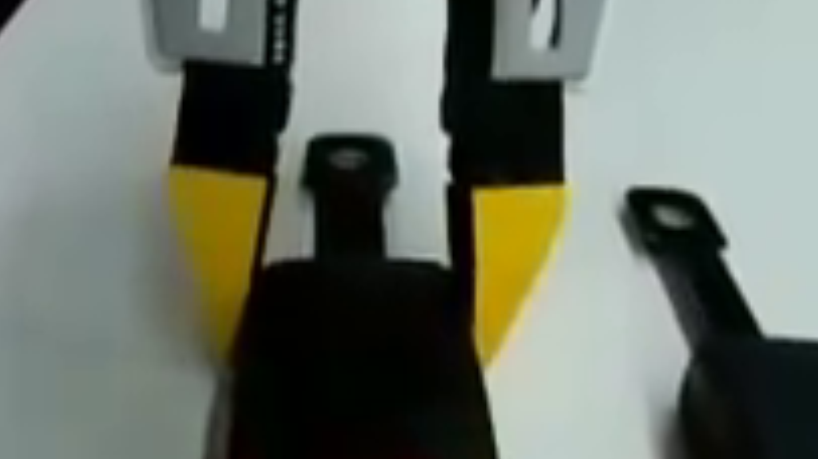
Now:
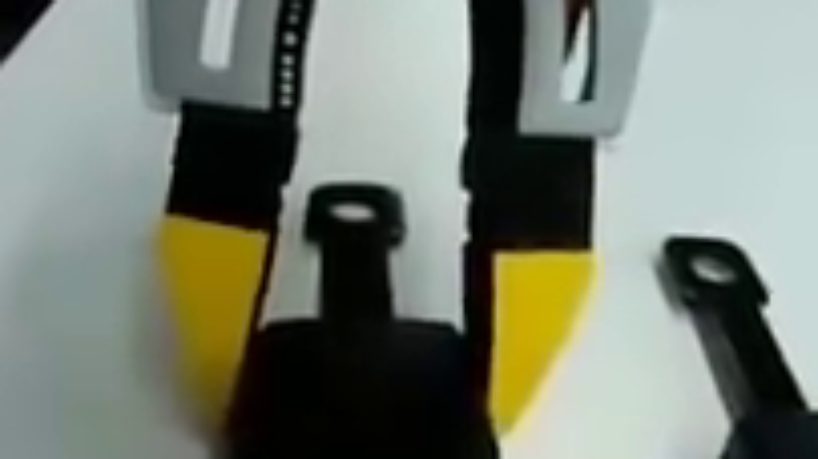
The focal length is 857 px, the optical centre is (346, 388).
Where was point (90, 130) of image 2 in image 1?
[76, 104]
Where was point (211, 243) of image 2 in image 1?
[214, 189]
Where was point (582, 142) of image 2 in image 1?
[551, 85]
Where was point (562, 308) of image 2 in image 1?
[537, 238]
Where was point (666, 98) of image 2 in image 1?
[633, 55]
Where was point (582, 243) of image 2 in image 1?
[554, 177]
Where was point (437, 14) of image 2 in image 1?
out of view
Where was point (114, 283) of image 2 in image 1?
[111, 239]
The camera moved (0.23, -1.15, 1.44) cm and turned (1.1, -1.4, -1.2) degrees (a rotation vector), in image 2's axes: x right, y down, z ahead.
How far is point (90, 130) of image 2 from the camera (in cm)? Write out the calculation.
In image 1: (76, 104)
Lens distortion: too large to triangulate
Estimated depth: about 29.7 cm
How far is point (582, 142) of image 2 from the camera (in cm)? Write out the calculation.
In image 1: (551, 85)
Lens distortion: too large to triangulate
Estimated depth: about 16.5 cm
